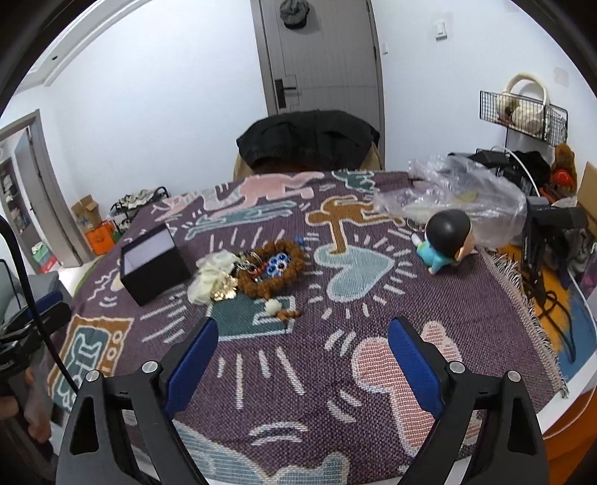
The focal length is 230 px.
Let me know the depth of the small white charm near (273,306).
It's 0.257 meters away.
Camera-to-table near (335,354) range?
That's 0.212 meters.
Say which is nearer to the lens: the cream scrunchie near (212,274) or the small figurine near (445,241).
The small figurine is in front.
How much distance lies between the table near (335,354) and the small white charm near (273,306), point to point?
They're about 0.089 meters apart.
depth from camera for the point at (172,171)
It's 1.686 meters away.
